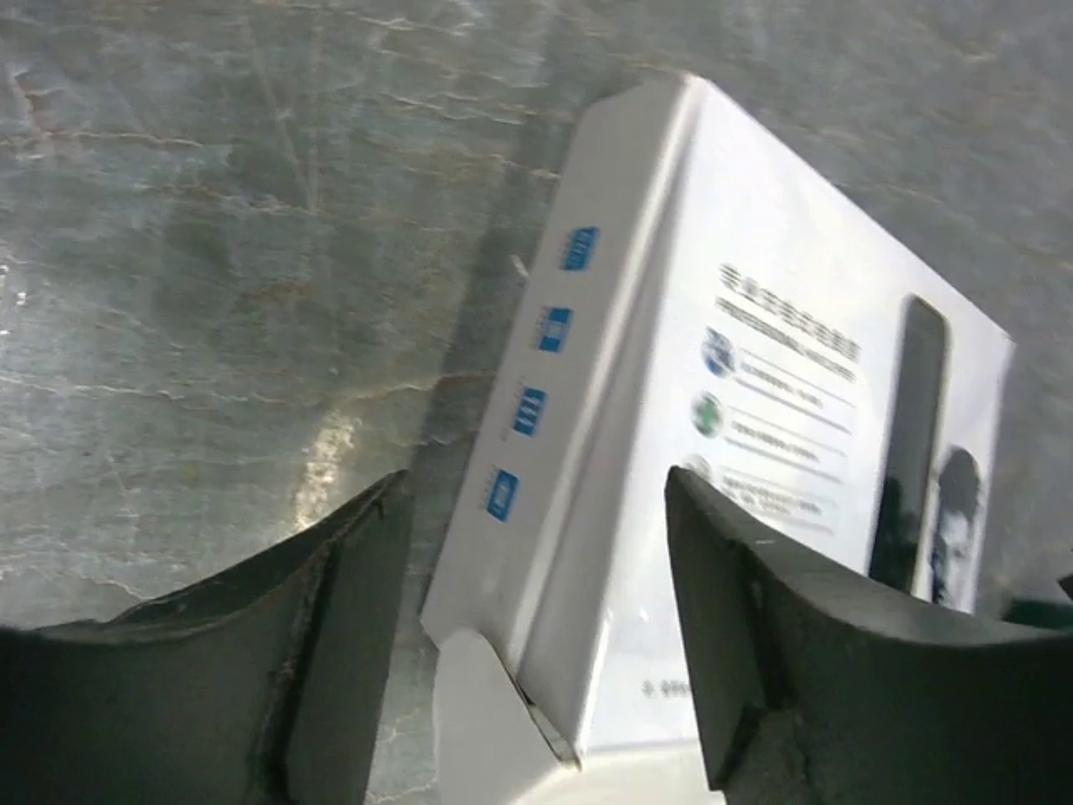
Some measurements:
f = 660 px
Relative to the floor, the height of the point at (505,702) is 7 cm.
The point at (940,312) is 6 cm above the floor.
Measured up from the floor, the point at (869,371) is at 7 cm.
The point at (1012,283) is 0 cm above the floor.
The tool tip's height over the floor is 10 cm.
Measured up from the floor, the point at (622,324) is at 6 cm.
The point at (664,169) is 6 cm above the floor.
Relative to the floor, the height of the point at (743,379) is 7 cm.
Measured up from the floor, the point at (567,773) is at 9 cm.
